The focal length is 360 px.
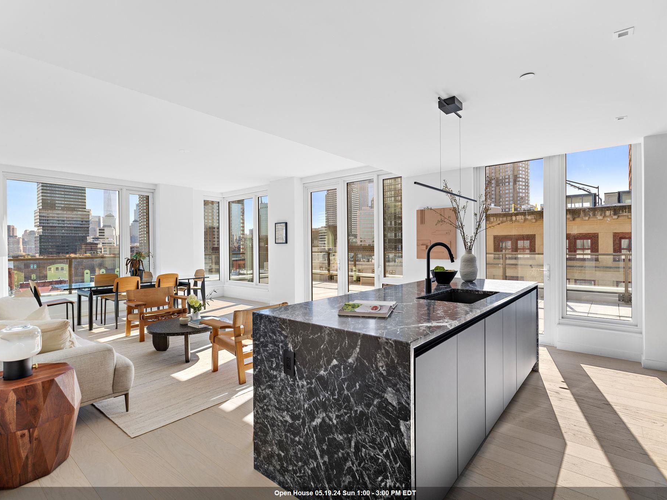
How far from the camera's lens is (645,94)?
8.76ft

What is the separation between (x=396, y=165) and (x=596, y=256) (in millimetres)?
2813

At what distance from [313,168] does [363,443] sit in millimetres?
5434

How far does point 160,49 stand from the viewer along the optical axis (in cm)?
213

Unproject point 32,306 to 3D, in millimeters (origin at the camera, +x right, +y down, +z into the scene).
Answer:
(-3249, 611, 3989)

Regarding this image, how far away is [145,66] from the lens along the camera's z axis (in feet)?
7.58

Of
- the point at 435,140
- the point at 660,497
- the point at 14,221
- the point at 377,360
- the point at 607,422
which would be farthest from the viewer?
the point at 14,221

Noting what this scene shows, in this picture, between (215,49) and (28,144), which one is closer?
(215,49)

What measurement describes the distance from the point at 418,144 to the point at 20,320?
4119 millimetres

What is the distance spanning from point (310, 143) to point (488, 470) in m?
3.35

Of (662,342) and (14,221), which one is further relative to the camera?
(14,221)

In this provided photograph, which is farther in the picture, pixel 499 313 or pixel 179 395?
pixel 179 395

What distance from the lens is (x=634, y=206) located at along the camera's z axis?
13.2 feet

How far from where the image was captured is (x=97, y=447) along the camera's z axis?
2416 millimetres

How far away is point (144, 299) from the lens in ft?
17.6

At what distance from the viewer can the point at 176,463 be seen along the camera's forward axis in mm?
2227

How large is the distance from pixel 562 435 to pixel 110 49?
12.5 feet

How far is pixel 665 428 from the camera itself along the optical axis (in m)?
2.49

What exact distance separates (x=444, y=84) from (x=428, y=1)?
3.04ft

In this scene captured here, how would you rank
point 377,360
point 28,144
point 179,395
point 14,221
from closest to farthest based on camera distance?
point 377,360, point 179,395, point 28,144, point 14,221

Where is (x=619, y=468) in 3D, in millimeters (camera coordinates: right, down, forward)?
(1702, 1298, 2054)

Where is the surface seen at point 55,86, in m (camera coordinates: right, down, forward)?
(-2.37, -1.40, 3.14)

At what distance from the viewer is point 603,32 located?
1904 mm
